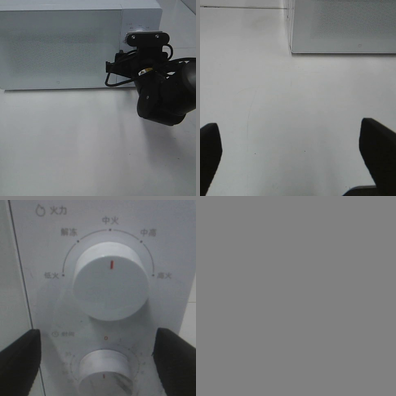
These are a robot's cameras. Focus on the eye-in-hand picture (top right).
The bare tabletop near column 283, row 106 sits 43cm from the camera.
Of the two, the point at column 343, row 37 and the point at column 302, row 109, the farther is the point at column 343, row 37.
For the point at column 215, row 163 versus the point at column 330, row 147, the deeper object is the point at column 330, row 147.
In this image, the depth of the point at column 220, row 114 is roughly 41cm.
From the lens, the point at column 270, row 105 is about 43cm away.
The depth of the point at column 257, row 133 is 39cm.
